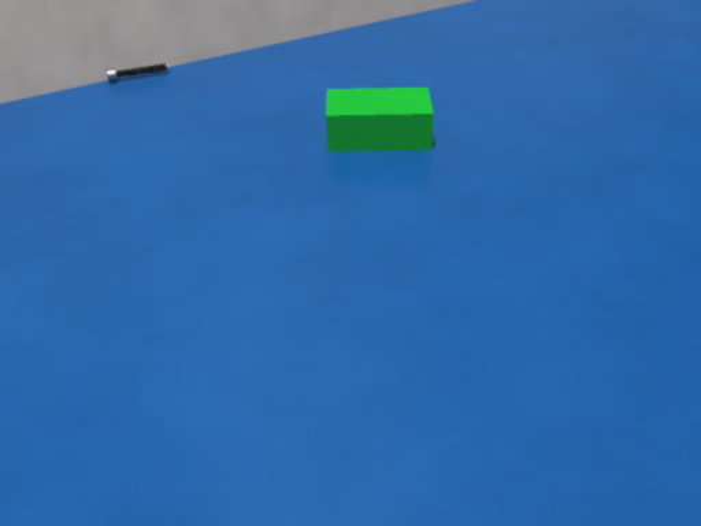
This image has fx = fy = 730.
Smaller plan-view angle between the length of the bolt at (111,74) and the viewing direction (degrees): 70
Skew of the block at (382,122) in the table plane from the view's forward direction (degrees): 89
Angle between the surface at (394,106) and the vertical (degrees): 90
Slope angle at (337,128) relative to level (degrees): 90
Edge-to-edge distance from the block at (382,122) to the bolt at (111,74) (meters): 0.14
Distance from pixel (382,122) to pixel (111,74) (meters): 0.21
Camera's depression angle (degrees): 38
